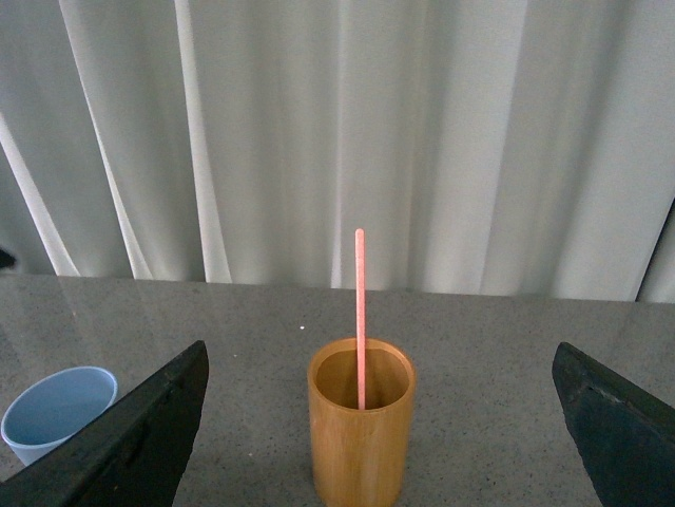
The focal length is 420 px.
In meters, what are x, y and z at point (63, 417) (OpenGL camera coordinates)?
(-0.235, -0.136, -0.356)

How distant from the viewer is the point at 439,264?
0.620m

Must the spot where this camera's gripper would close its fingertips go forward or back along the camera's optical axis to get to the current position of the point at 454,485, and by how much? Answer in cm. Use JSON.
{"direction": "forward", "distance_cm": 27.2}

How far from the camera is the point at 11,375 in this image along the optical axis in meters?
0.500

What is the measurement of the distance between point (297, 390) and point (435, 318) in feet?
0.730

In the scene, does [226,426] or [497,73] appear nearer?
[226,426]

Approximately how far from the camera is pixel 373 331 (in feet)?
1.839

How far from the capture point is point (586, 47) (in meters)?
0.467

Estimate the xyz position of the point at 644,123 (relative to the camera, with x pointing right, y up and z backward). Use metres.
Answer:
(0.361, 0.160, -0.490)

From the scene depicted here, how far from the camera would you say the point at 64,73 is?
0.535 m

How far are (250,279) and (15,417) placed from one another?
0.371 metres

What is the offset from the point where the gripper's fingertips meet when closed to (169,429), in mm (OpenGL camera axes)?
(-40, -10, 20)

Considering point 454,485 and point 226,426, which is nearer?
point 454,485

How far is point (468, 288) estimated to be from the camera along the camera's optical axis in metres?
0.629

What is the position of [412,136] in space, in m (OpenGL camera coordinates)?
(0.095, 0.155, -0.533)

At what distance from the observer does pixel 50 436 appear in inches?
13.69

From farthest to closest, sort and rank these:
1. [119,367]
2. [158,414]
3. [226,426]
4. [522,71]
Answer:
[119,367] → [522,71] → [226,426] → [158,414]

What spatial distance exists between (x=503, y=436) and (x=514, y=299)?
0.257 m

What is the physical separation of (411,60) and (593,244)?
0.353 m

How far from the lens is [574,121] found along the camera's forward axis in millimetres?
507

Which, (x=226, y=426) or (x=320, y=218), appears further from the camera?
(x=320, y=218)

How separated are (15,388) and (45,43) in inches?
16.43

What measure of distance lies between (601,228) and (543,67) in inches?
9.21

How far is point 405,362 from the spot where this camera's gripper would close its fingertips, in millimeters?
235

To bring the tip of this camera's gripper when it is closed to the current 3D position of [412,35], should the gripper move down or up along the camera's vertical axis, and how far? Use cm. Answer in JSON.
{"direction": "up", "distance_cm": 27.3}

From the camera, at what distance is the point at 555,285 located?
62.9cm

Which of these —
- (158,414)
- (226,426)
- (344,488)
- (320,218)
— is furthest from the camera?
(320,218)
